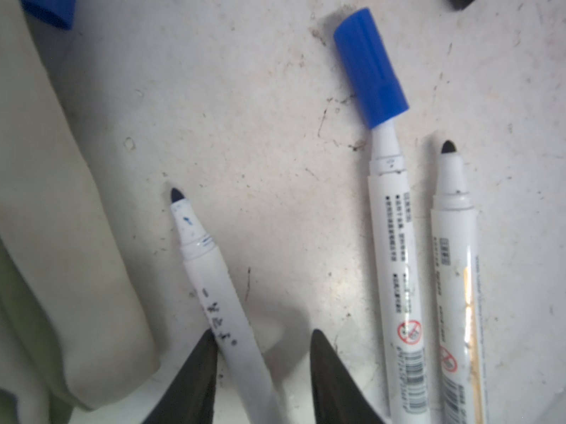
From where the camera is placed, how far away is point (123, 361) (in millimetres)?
83

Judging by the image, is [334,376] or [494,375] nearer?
[334,376]

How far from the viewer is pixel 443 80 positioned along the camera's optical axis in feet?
0.309

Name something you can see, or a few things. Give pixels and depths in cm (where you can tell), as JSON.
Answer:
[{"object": "uncapped black-tipped pen", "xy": [455, 274], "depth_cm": 9.2}, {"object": "loose blue cap", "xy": [50, 11]}]

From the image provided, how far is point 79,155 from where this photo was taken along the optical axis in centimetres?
7.2

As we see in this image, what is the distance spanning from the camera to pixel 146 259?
0.292ft

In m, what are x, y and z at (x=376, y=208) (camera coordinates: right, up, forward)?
(0.032, 0.001, 0.086)

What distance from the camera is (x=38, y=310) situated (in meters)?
0.072

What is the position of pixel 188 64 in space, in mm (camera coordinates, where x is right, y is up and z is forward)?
(-34, 49, 82)

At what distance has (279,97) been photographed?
87 millimetres

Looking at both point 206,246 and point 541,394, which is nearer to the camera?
point 206,246

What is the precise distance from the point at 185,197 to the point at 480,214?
0.118 m

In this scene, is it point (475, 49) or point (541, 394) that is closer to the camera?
point (475, 49)

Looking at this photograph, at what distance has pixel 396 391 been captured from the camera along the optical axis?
0.316 ft

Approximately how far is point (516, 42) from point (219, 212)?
12.8 cm

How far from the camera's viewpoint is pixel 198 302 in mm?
94

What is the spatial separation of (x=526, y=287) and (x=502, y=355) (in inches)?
1.17

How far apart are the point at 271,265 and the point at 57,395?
84 mm
